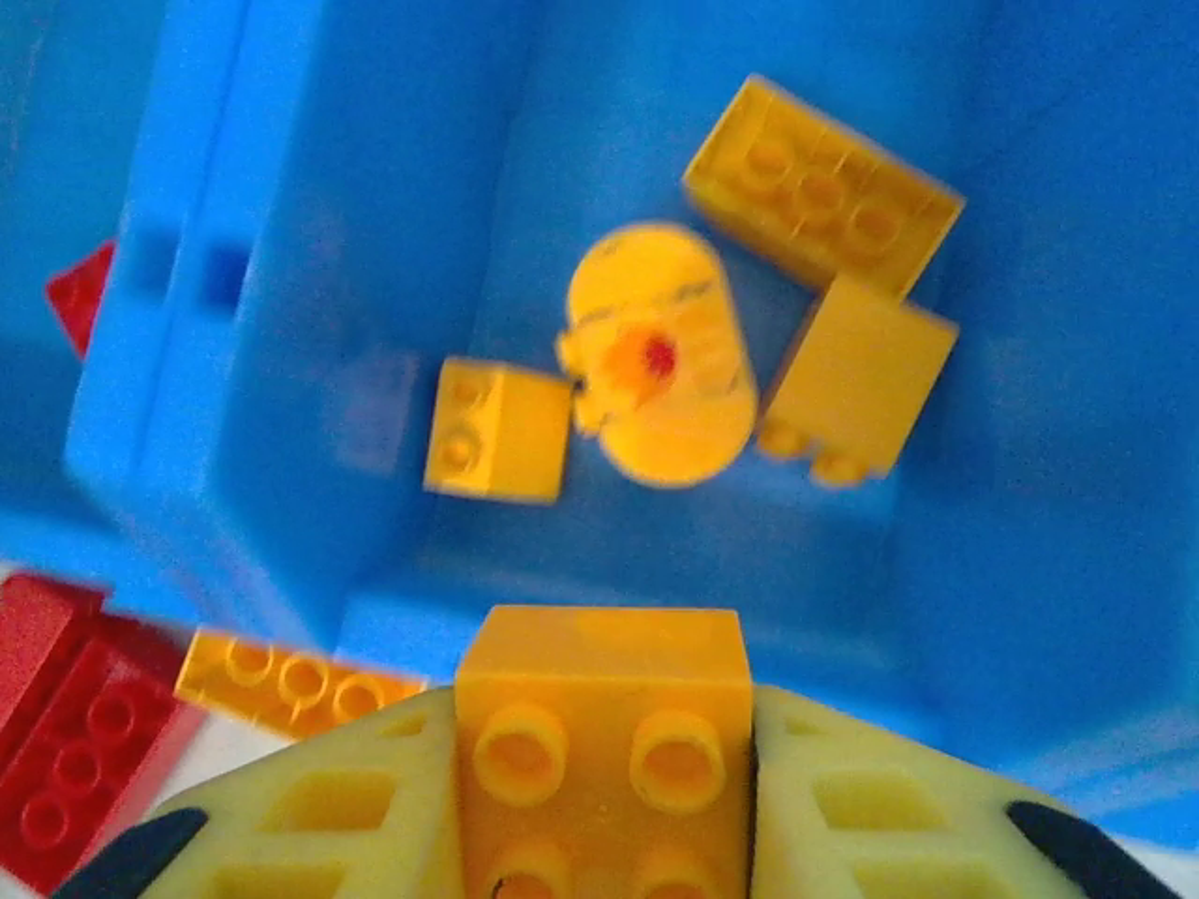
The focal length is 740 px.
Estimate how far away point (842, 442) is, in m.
0.172
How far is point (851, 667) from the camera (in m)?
0.175
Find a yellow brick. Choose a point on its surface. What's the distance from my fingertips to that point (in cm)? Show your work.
Where the fingertips would meet: at (602, 729), depth ≈ 9.3 cm
Yellow brick: at (600, 740), depth ≈ 7.5 cm
Forward = object depth - fingertip depth = 7.5 - 9.3 = -1.8 cm
Right of the fingertips ≈ -0.1 cm
Down from the fingertips ≈ -0.6 cm
Total distance = √(forward² + right² + down²) = √((-1.8)² + (-0.1)² + (-0.6)²) = 1.9 cm
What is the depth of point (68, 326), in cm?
19.8
